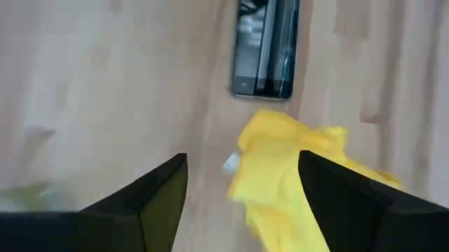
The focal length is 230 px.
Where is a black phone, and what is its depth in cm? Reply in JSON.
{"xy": [267, 17], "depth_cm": 26.9}
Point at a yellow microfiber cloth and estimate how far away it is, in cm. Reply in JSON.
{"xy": [269, 174], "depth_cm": 22.0}
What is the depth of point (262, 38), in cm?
26.9
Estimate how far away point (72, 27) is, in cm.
27.1
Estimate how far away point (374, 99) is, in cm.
27.3
